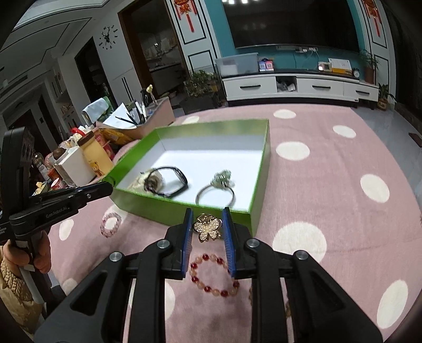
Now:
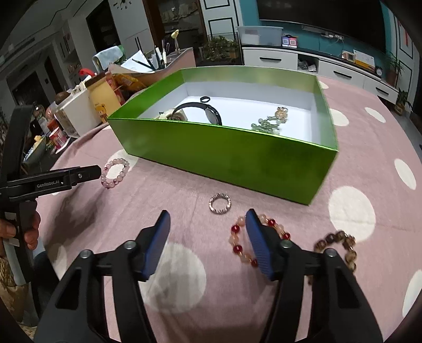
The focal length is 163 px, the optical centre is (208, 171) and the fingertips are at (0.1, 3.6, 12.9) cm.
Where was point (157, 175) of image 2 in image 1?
[141, 227]
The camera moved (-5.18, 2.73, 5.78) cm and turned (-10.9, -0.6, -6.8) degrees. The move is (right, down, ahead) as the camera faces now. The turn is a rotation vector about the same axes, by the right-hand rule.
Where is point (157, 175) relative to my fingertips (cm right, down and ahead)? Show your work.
Match in image 1: (141, 227)
Lens distortion: too large to triangulate
Depth by eye ~ 20.2 cm
Right of the camera ~ -6.6 cm
Down from the camera ~ 0.5 cm
Offset = (right, down, depth) - fingertips = (-6.6, 0.5, 20.2) - (0.1, 3.6, 12.9) = (-6.7, -3.1, 7.3) cm
Is that point where the fingertips would close? no
